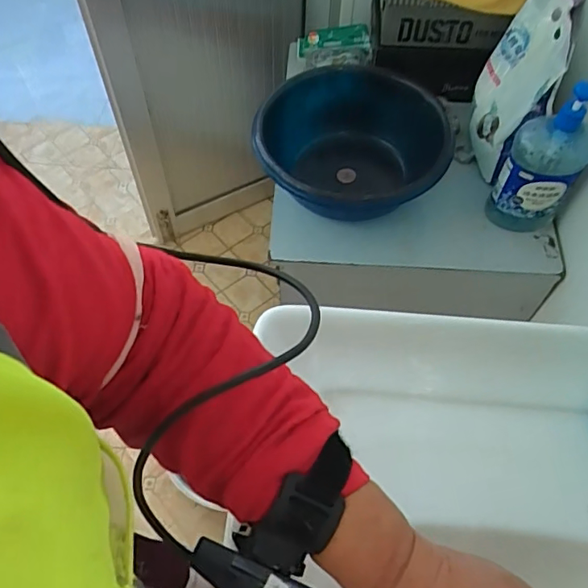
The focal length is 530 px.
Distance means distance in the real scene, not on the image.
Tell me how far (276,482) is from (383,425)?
17.4 cm

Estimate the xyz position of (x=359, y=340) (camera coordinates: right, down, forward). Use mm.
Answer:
(56, 39, 451)

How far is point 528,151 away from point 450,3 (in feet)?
1.201

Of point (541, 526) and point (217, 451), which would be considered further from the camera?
point (541, 526)

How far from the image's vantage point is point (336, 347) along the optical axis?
449 millimetres

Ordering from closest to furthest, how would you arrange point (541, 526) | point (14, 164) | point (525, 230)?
point (14, 164) → point (541, 526) → point (525, 230)

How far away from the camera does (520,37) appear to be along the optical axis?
0.933 metres

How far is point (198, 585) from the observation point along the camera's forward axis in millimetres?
1039

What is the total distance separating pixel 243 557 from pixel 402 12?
100.7cm

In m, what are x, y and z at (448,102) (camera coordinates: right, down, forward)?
(0.324, -0.402, 1.115)

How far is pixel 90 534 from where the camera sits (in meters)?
0.190

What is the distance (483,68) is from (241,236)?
2.792 ft

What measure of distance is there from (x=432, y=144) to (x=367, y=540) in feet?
2.554

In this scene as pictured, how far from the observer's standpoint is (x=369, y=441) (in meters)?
0.429

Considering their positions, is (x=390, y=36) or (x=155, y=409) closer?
(x=155, y=409)

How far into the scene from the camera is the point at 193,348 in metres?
0.286

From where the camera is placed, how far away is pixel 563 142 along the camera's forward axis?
2.643ft

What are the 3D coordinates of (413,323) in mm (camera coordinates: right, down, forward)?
(101, 25, 450)

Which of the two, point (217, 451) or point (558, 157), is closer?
point (217, 451)

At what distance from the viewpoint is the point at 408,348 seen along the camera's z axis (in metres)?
0.448

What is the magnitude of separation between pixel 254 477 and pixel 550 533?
0.827 feet

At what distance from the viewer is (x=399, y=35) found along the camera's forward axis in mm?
1043

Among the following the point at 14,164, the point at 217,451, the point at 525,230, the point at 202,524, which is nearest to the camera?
the point at 14,164
